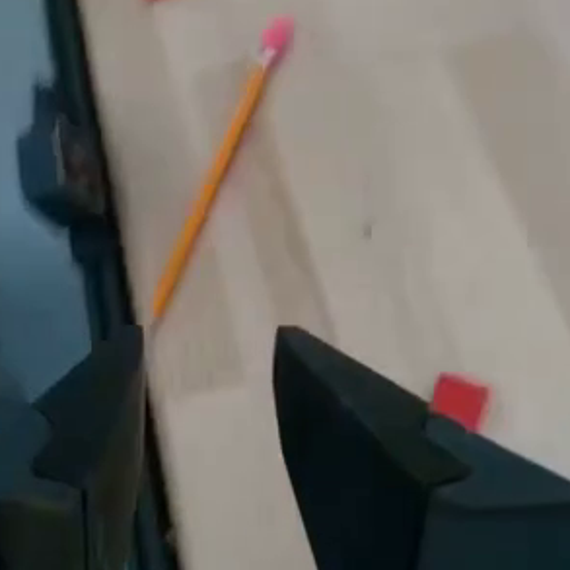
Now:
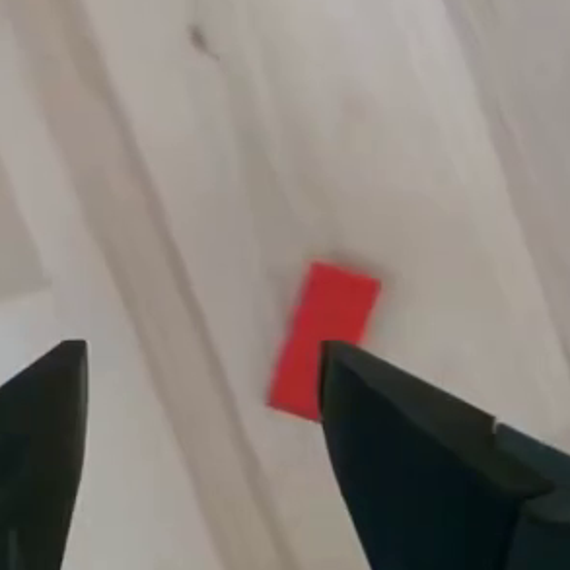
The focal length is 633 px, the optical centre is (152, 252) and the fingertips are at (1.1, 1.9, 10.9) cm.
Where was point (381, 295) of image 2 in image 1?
[491, 400]
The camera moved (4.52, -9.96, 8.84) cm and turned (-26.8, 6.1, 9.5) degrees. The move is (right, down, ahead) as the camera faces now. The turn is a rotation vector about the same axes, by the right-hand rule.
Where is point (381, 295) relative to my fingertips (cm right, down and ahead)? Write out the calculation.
Match in image 1: (491, 400)
Lens distortion: small
With the camera's turn undone = (491, 400) rotated by (26.8, -6.1, -9.5) degrees = (409, 48)
Shift in y = 48 - 295 = -247 px
Pixels from centre = 48 - 252 = -204 px
Depth = (focal length * move down - pixels from centre * move ahead) / shift = (633 * (-9.96) - (-204) * 8.84) / (-247) = (-6304.68 - (-1803.36)) / (-247) = -4501.32 / (-247) = 18.2 cm
Right of the camera = (x - centre x) * depth / focal length = (381 - 152) * 18.2 / 633 = 6.6 cm
Down from the camera = (y - centre y) * depth / focal length = (295 - 252) * 18.2 / 633 = 1.2 cm
From the fingertips = (right, down, depth) - fingertips = (6.6, 1.2, 18.2) - (1.1, 1.9, 10.9) = (5.5, -0.7, 7.3) cm
Would the fingertips close on that exact spot? no
